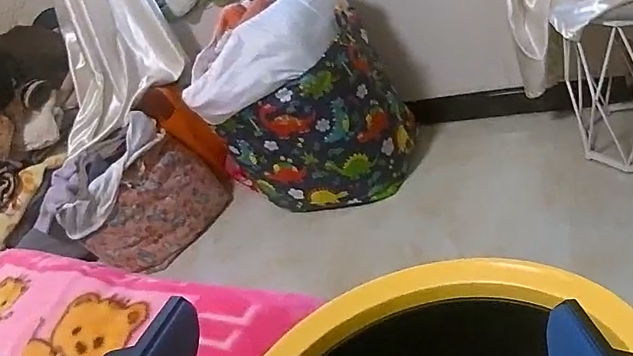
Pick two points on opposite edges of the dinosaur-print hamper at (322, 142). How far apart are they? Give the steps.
Physical size ≈ 49.6 cm
Edge pixels: (267, 196), (388, 80)
Apparent size = √((388 - 267)² + (196 - 80)²) = 168 px
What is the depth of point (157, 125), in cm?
153.3
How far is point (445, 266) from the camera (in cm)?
32.2
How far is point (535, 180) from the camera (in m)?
1.186
